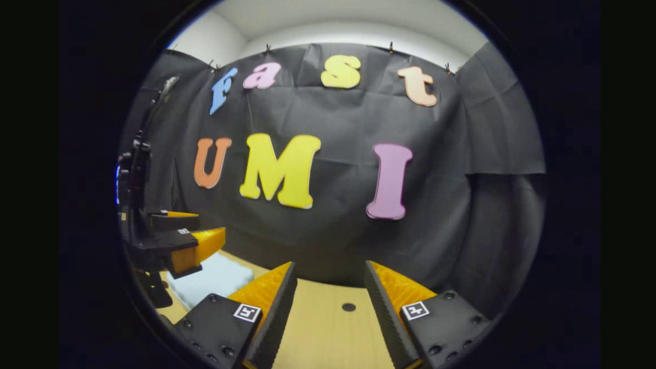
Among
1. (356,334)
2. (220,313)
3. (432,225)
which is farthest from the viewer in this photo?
(432,225)

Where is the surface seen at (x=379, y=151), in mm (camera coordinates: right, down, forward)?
(197, -147, 680)

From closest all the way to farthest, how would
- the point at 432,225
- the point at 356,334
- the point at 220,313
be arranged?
the point at 220,313
the point at 356,334
the point at 432,225

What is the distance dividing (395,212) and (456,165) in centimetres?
37.3

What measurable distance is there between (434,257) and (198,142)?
1.21 m

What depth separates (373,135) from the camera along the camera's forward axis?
27.20 inches

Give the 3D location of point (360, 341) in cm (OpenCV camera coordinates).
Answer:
(10.4, 53.7, 36.0)

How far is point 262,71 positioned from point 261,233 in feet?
2.97

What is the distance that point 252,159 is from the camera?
747mm

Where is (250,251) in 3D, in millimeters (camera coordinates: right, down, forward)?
(-378, 355, 782)

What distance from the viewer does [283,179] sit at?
2.432ft

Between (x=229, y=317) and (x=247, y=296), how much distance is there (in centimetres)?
2.8

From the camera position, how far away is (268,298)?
83 mm

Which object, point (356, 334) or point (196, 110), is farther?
point (196, 110)

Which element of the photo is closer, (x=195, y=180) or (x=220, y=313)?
(x=220, y=313)

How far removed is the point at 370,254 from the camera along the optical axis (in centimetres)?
68.2

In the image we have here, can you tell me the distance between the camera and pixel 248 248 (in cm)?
78.2

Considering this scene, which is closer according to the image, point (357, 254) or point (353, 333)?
point (353, 333)

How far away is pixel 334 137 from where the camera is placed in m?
0.71

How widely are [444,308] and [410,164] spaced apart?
2.244 feet

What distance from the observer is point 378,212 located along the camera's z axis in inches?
26.60

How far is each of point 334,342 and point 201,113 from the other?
46.73 inches

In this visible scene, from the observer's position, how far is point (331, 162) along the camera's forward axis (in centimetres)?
71.1
